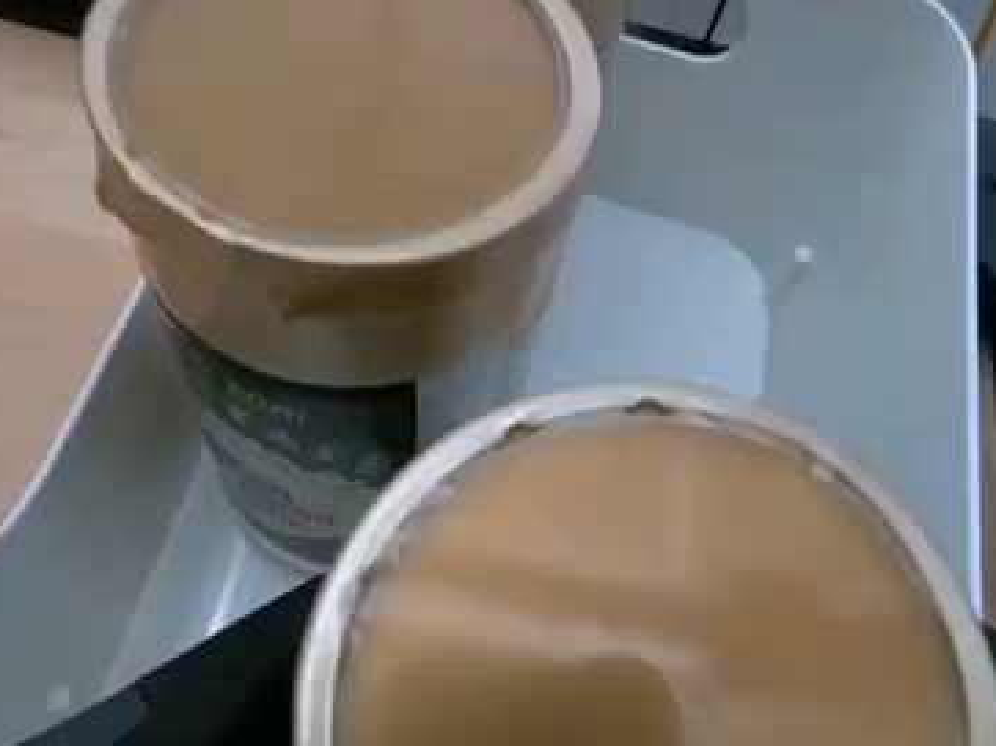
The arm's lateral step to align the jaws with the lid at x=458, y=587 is 0.6 inches left.
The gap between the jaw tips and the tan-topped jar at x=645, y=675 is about 1.3 inches.
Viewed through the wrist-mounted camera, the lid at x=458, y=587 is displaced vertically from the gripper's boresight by 0.7 inches up.
